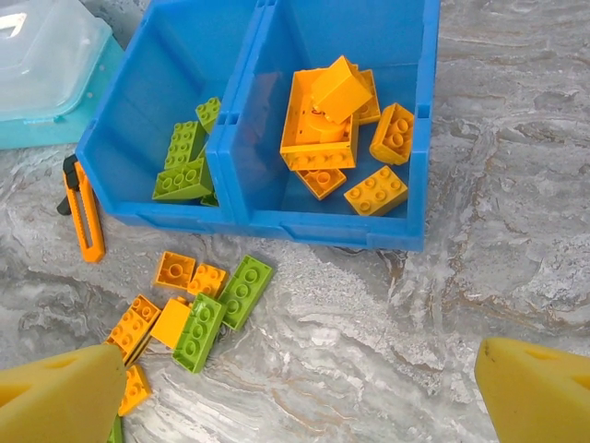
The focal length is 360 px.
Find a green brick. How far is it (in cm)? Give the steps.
Pixel: (204, 322)
Edge pixels: (185, 367), (212, 299)
Span in pixels = √((212 − 185)² + (367 − 299)²) = 73 px
Real span ≈ 6.4 cm
Depth = focal length × real span ÷ span in pixels = 360 × 6.4 ÷ 73 = 31.6 cm
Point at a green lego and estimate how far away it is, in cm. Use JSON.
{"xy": [207, 111], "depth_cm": 42.7}
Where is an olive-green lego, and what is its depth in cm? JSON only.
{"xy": [187, 182], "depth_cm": 36.1}
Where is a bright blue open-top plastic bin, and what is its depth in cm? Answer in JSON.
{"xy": [371, 32], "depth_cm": 36.6}
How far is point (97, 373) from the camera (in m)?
0.082
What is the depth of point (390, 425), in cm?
26.4
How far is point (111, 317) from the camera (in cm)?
37.7
